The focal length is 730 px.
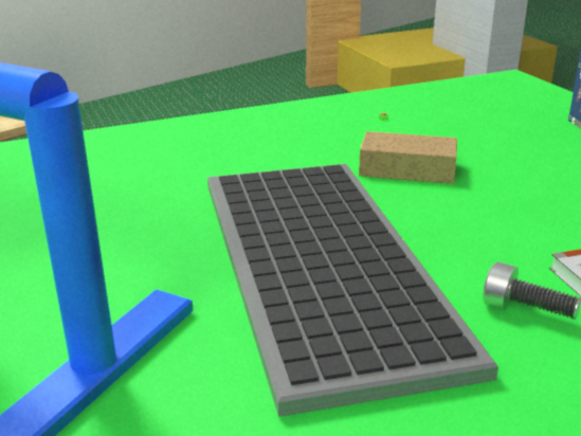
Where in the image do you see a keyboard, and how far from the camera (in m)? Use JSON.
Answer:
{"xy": [338, 293], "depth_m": 0.479}

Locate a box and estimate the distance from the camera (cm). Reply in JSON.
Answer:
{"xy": [409, 157], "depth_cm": 66.6}

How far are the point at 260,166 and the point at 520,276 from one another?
280 millimetres

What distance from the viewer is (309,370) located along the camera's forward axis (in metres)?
0.410

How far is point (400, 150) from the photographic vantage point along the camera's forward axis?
2.196 feet

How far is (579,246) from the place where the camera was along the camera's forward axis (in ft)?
1.861

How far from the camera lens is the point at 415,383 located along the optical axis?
1.349 ft

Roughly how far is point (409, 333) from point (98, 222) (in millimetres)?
291

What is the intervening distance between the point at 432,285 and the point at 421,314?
0.038 metres

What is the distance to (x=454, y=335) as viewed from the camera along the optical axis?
1.444ft

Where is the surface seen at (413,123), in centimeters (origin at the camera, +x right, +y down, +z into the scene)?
(13.6, -10.5, 81.1)

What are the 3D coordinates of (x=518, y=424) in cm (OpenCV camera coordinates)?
(12.3, 11.2, 39.5)

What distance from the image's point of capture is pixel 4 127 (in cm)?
155.9

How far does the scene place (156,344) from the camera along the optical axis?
45.7cm

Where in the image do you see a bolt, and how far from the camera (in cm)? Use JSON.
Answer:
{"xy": [525, 293], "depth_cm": 47.6}

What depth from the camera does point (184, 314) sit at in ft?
1.576
